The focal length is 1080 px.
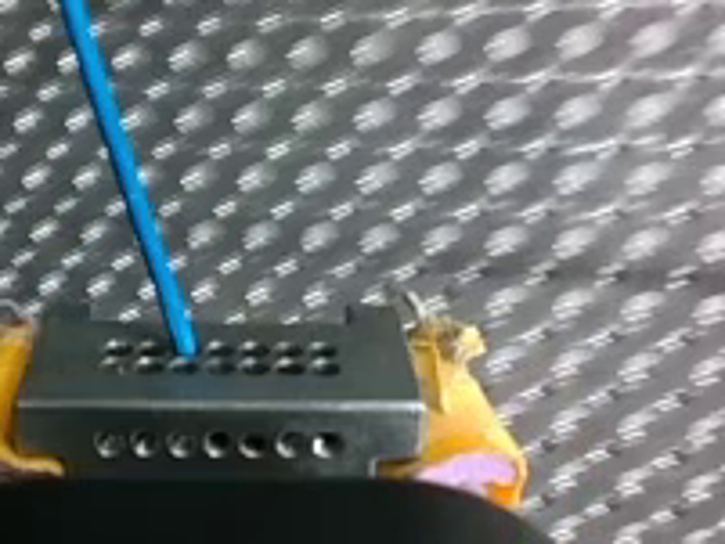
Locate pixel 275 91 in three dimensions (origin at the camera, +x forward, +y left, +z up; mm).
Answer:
(349, 28, 58)

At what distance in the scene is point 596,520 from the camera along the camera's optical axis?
37.2 cm

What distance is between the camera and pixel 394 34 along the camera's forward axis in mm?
337

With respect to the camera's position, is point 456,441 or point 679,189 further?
point 679,189

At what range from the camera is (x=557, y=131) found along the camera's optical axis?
1.104 ft

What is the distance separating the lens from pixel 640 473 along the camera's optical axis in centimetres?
36.4

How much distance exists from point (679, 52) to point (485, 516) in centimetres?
26.2

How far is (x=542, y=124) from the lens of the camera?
337 mm

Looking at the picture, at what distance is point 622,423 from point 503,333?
0.156 ft

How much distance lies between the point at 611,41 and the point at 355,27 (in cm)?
7.4

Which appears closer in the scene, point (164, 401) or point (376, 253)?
point (164, 401)

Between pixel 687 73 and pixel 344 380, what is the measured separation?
0.240 metres

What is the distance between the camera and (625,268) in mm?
345

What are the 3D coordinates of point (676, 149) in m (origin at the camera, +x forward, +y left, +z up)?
(0.332, -0.090, 0.035)

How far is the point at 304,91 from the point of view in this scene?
13.67 inches

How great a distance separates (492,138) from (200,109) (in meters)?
0.094

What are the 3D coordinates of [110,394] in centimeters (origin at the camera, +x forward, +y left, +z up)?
(10.9, 2.6, -1.3)

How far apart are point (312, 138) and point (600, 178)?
89 mm

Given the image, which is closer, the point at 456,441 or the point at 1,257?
the point at 456,441

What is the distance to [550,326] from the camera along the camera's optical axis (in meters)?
0.354

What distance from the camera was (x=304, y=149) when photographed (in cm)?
35.2
